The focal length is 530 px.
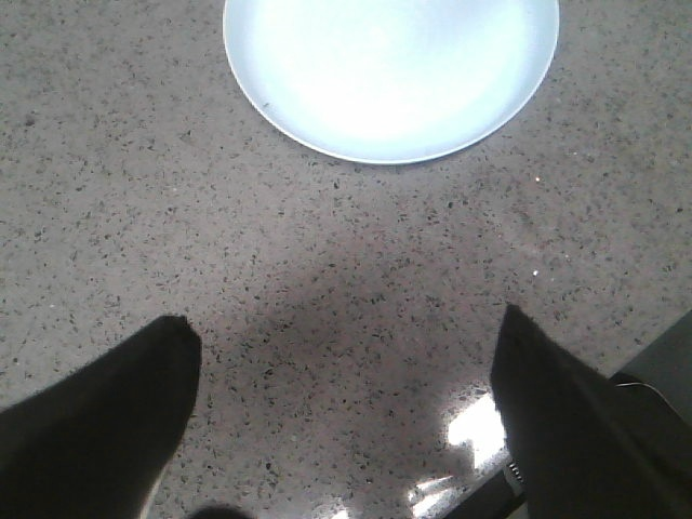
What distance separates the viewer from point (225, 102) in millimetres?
307

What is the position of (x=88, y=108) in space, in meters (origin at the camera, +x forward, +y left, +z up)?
(0.311, 0.151, 0.074)

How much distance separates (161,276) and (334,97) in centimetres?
13.6

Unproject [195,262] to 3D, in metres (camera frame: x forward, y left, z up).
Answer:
(0.279, 0.080, -0.014)

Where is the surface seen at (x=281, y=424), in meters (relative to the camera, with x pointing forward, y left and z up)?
(0.253, 0.031, -0.090)

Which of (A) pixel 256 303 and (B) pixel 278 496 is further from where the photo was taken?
(A) pixel 256 303

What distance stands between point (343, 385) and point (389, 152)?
4.78 inches

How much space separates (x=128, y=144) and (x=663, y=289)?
0.959ft

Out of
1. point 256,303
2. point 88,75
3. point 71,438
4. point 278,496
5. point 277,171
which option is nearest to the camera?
point 71,438

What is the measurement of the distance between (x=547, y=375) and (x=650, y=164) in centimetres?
23.6

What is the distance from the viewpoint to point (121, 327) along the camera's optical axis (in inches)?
10.66

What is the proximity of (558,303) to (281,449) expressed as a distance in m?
0.15

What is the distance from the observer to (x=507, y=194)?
0.28 metres

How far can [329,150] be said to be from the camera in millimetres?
275

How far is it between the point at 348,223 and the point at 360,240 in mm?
12

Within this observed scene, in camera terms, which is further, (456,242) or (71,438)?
(456,242)

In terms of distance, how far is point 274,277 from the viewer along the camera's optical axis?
0.899ft

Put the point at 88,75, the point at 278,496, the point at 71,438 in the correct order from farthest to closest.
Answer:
the point at 88,75 → the point at 278,496 → the point at 71,438

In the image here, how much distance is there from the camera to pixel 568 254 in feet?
0.88

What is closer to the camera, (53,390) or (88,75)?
(53,390)

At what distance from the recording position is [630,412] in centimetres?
7.7

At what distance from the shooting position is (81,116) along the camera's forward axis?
310mm

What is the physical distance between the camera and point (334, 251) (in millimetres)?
277
